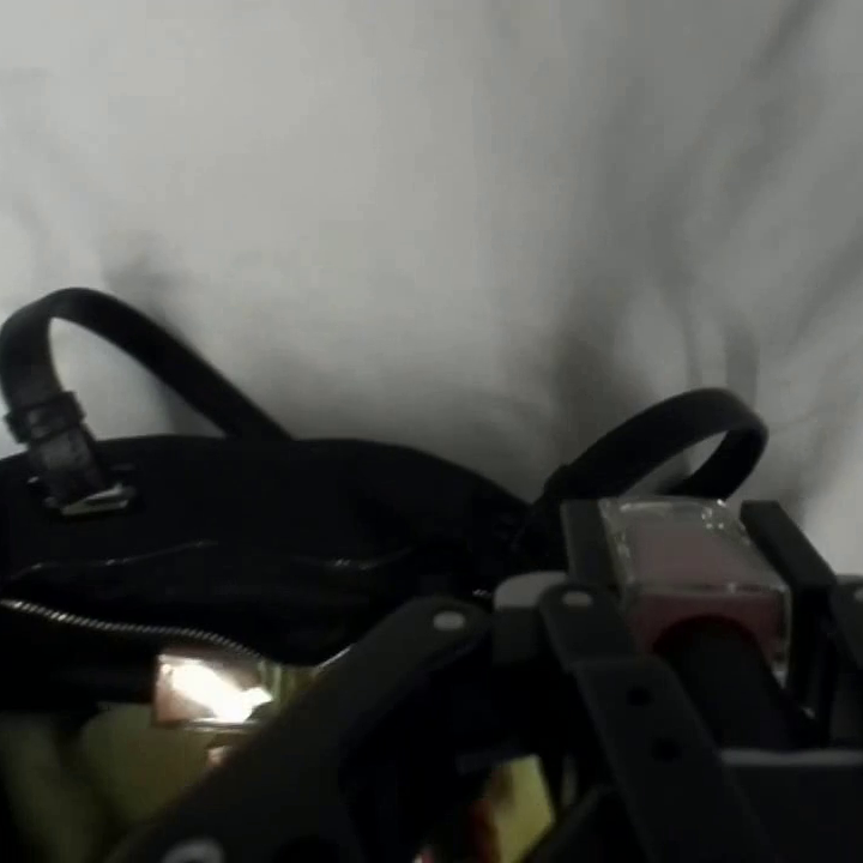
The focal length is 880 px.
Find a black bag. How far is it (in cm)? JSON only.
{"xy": [124, 547], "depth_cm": 26.1}
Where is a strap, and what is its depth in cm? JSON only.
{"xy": [44, 421], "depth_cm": 23.0}
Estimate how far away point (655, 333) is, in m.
0.300
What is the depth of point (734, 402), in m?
0.248
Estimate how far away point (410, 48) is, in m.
0.277
